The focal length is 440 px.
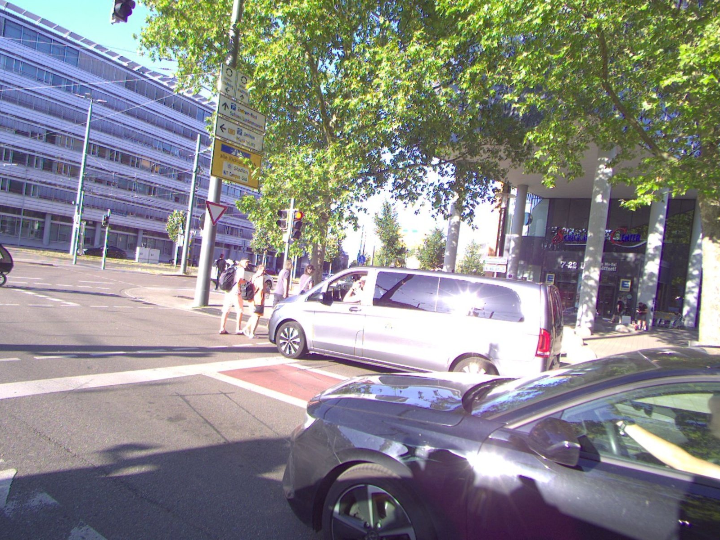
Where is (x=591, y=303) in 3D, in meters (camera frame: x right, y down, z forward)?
(11.87, 1.66, 23.10)

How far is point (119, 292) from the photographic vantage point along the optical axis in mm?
16509

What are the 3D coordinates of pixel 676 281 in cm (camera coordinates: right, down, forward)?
(2417, 82, 3476)

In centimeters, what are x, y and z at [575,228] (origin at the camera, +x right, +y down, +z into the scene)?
(2009, -366, 4215)

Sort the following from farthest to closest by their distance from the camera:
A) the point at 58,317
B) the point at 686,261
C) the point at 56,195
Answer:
the point at 56,195 > the point at 686,261 > the point at 58,317

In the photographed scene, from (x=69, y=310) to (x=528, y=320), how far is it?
33.0 feet

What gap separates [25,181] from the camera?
51.0 m

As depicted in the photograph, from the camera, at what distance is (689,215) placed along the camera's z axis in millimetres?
40240

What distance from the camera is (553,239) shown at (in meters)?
36.5

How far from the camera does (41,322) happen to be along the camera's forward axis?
841 centimetres

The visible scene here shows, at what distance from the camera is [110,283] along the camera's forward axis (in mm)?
19461

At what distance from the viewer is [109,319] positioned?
9.80 metres

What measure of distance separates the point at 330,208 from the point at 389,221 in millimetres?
22428

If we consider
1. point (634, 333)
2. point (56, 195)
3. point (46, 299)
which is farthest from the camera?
point (56, 195)

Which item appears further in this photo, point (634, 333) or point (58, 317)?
point (634, 333)

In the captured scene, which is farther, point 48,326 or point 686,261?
point 686,261

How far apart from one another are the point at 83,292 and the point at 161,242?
189 feet

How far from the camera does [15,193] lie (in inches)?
1994

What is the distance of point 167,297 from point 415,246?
3577 centimetres

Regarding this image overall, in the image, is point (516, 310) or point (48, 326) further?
point (48, 326)

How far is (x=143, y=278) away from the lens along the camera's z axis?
24.7 m

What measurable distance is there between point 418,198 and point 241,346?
1129 centimetres

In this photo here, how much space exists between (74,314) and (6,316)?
1.39 meters
